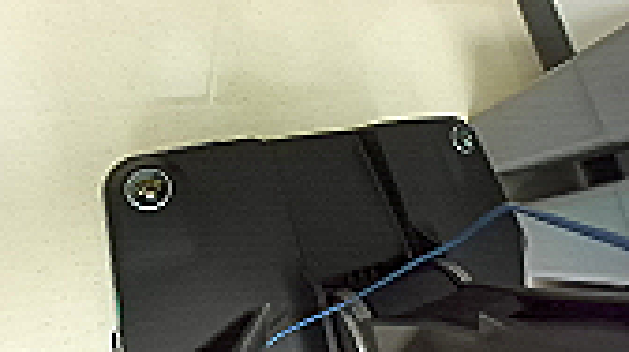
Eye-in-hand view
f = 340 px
- Taking depth into account, what's the distance between the spot at pixel (436,286) and the spot at pixel (368,114)? Tell me briefly.
- Around 61 cm, point to point.
- Taking depth into account, what's the distance between the spot at pixel (286,106) and the spot at pixel (13,147)? Tell me briefly.
- Around 56 cm, point to point.
- Taking depth into account, what's the distance between the spot at pixel (102,155) and the spot at pixel (207,305)? Tell me briefly.
- Around 44 cm, point to point.
- I want to know how far the spot at pixel (368,114) is from the camera. Tell me briefly.
- Approximately 94 cm.
